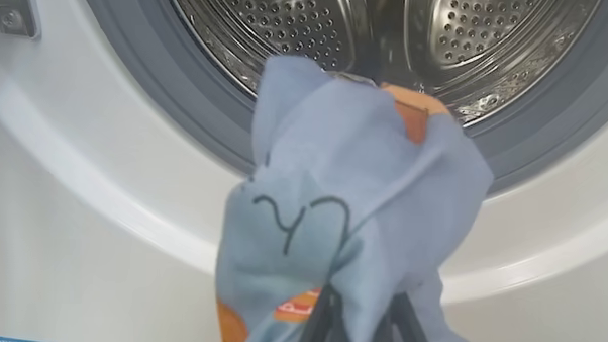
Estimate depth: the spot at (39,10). 11.4 in.
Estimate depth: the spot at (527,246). 13.4 in.
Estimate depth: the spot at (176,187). 13.3 in.
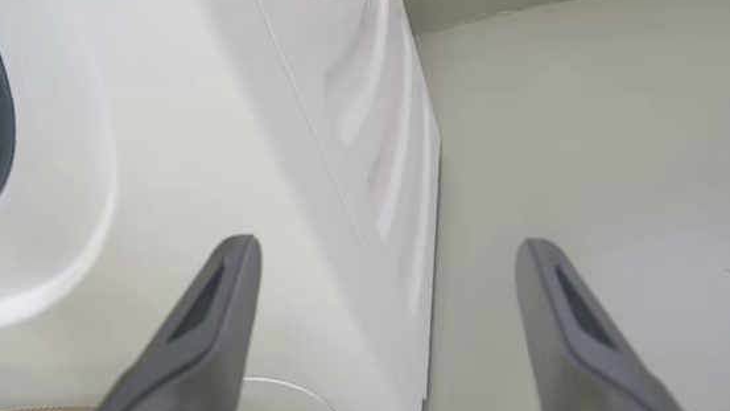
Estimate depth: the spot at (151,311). 16.3 in.
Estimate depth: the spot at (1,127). 13.9 in.
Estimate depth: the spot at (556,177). 26.6 in.
